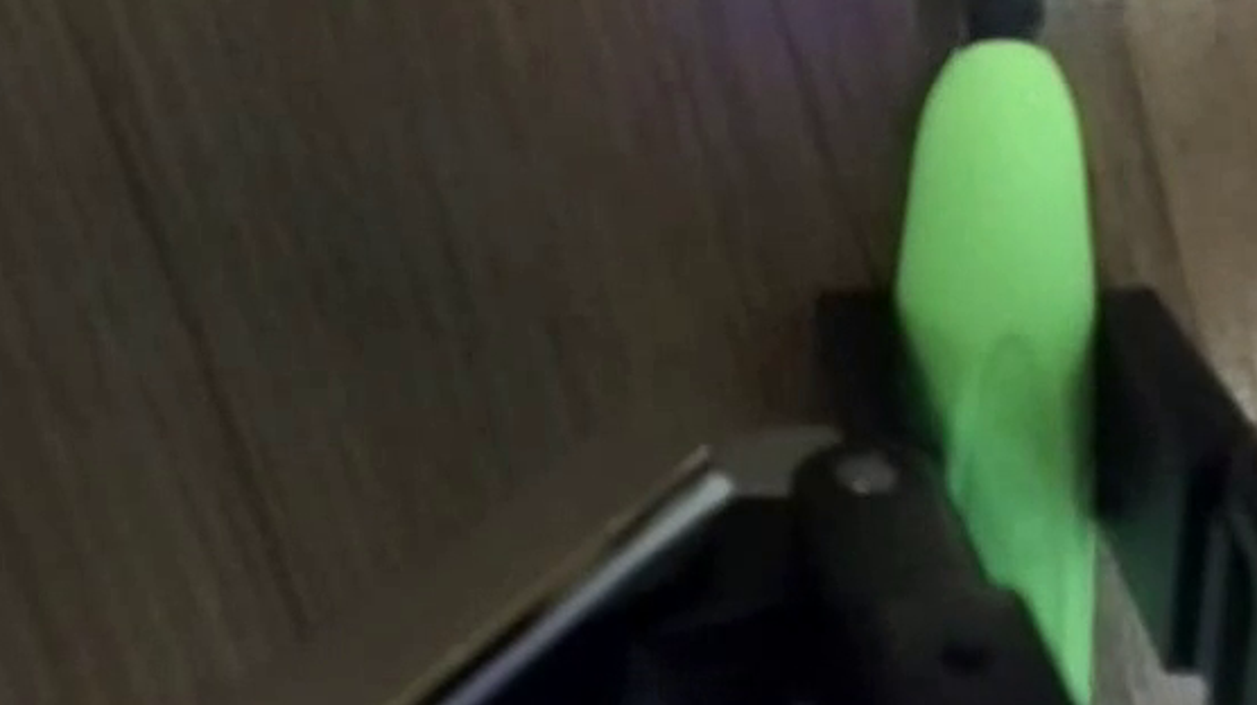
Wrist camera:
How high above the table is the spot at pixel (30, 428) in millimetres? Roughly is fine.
0 mm.
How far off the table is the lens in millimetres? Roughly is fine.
171 mm.
